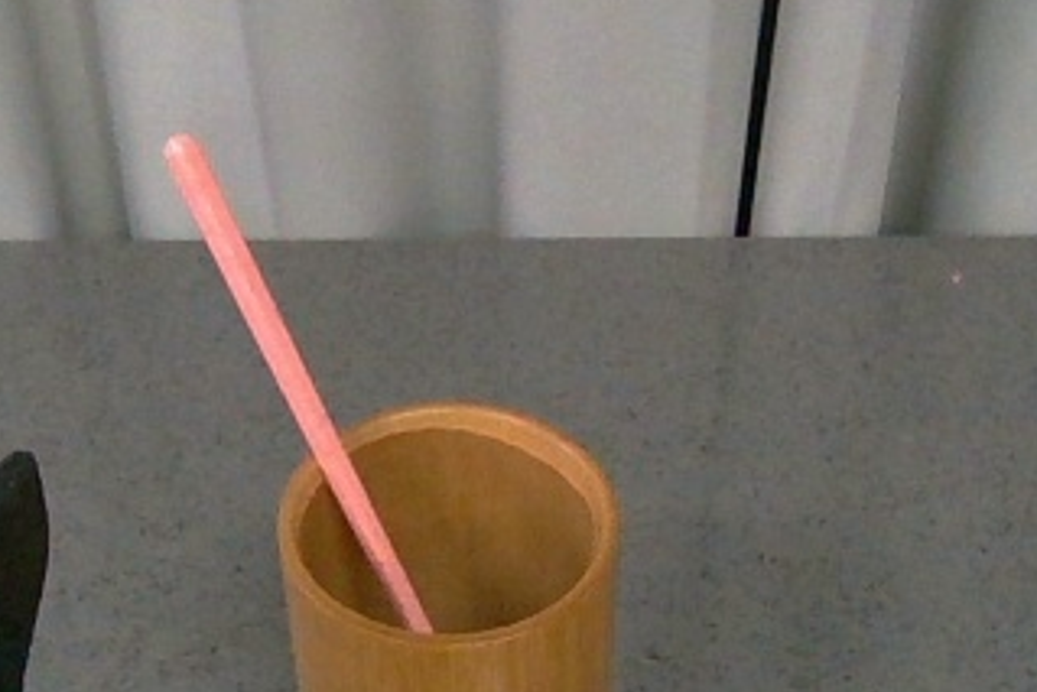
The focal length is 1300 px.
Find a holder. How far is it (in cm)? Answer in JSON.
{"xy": [450, 687], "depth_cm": 28.4}
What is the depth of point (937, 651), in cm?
43.6
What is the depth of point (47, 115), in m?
0.676
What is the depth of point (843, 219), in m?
0.671
